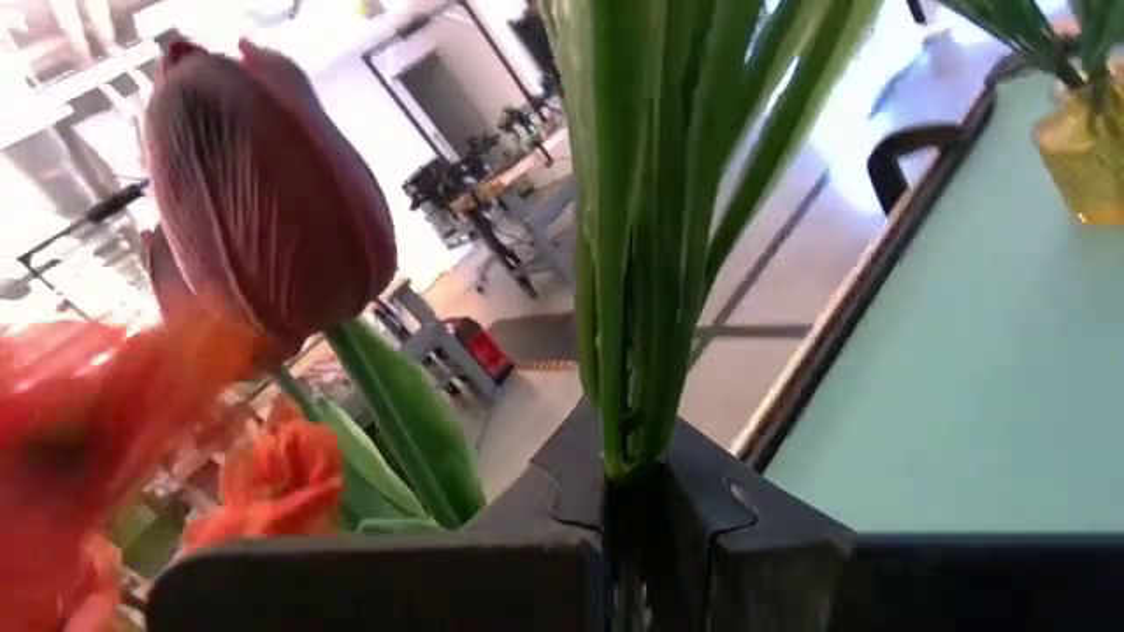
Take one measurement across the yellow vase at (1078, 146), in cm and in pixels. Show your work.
True size ≈ 8.9 cm
Edge pixels: (1078, 93), (1078, 218)
Size in the image = 218 - 93 = 125 px
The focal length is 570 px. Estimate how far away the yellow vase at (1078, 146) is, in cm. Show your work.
Distance from the camera = focal length · true size / size in the image = 570 · 8.9 / 125 = 40.6 cm
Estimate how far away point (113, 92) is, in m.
3.233
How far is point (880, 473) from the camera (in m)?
0.356
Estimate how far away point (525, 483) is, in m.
0.069
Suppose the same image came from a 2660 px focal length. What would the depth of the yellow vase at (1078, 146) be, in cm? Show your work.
Distance from the camera = focal length · true size / size in the image = 2660 · 8.9 / 125 = 189.4 cm
